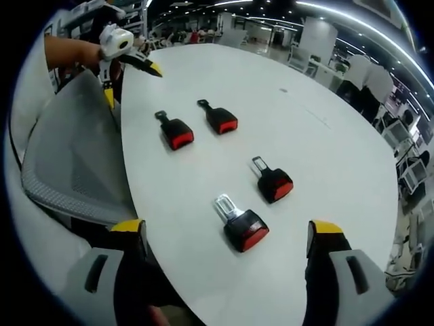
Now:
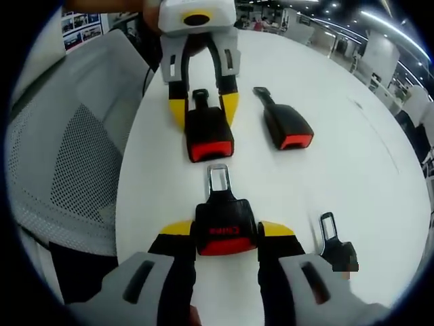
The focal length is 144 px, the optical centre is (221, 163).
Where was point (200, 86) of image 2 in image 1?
[161, 108]
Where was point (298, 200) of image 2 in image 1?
[237, 156]
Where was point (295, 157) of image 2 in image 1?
[231, 136]
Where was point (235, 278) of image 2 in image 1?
[215, 201]
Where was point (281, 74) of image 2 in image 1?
[216, 84]
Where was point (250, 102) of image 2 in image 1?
[196, 111]
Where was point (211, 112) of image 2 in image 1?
[173, 122]
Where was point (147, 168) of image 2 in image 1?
[145, 162]
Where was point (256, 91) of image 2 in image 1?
[199, 103]
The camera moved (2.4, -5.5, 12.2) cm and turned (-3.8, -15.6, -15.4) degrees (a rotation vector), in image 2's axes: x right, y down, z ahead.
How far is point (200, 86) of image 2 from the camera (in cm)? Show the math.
Match in image 1: (161, 108)
Lens distortion: too large to triangulate
Depth by eye ≈ 26.7 cm
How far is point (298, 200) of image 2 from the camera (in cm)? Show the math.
Match in image 1: (237, 156)
Lens distortion: too large to triangulate
Depth by eye ≈ 14.4 cm
